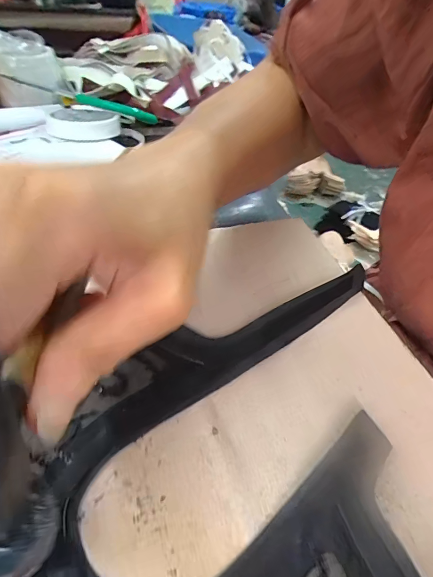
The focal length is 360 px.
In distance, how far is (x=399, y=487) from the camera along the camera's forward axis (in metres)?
0.170

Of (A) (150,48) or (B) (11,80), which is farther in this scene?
(A) (150,48)

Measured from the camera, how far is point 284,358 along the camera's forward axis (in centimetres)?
21.9

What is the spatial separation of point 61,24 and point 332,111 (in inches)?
71.05

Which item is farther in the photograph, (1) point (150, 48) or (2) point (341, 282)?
(1) point (150, 48)

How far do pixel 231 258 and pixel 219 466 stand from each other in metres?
0.166

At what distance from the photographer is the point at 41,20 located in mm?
1557

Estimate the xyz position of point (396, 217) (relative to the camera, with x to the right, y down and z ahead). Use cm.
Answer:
(11.9, -4.7, 24.2)

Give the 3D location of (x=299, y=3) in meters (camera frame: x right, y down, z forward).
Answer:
(0.058, -0.198, 0.254)

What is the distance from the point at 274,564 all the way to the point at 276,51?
0.301 metres

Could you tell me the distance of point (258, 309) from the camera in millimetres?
245

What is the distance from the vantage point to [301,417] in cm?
19.3

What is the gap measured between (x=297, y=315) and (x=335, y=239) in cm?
138.6

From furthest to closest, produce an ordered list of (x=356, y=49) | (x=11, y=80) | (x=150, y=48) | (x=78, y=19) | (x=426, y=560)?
(x=78, y=19), (x=150, y=48), (x=11, y=80), (x=356, y=49), (x=426, y=560)

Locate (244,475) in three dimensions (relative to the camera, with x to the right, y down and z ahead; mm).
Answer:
(13, 87, 170)

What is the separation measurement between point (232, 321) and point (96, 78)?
50.0cm

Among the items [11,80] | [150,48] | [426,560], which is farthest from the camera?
[150,48]

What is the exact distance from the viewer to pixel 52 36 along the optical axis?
1719 millimetres

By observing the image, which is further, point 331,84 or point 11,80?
point 11,80

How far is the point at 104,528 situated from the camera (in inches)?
5.97

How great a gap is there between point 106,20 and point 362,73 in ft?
5.698

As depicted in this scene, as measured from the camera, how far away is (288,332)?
0.743ft

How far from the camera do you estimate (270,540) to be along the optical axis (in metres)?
0.149
